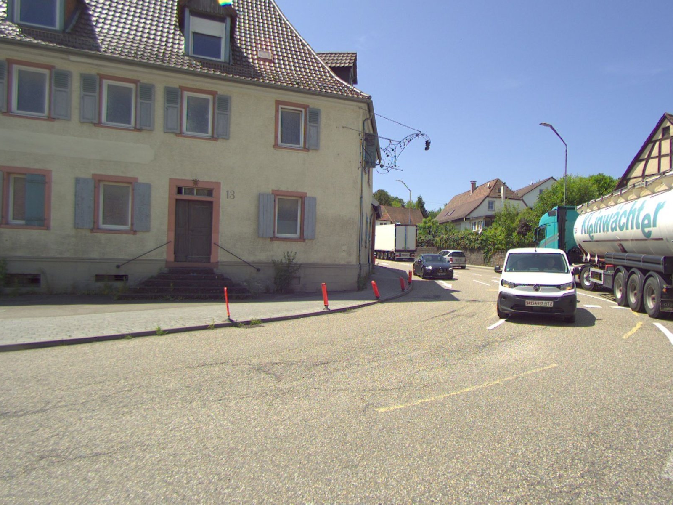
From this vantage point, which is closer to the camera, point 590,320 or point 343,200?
point 590,320

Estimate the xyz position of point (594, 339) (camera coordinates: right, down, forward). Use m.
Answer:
(4.72, 1.54, 7.43)

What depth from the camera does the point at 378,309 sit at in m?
11.5

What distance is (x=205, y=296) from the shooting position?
1264 cm

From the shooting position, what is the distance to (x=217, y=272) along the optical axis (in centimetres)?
1395

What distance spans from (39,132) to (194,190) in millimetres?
4597

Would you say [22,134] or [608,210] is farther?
[608,210]

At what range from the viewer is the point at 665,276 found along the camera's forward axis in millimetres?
10156

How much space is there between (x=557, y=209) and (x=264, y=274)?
1507 cm

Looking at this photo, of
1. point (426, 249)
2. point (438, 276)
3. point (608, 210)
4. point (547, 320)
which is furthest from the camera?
point (426, 249)

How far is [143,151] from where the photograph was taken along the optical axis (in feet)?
44.5

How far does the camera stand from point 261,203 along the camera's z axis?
14.6 m

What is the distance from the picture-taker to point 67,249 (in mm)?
12956

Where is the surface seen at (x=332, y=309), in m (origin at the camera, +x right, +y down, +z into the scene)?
(-0.11, 1.49, 11.32)

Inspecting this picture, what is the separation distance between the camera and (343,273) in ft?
51.1

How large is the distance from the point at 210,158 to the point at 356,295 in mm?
6655

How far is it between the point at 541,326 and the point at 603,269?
25.3 feet

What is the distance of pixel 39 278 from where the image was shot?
41.6 feet

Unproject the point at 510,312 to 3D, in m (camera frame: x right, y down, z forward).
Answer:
(4.69, 1.56, 11.03)

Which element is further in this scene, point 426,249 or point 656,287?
point 426,249

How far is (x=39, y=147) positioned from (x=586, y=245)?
68.6 ft

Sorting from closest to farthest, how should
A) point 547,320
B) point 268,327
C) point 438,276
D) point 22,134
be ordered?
point 268,327
point 547,320
point 22,134
point 438,276

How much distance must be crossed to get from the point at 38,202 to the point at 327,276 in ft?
30.6
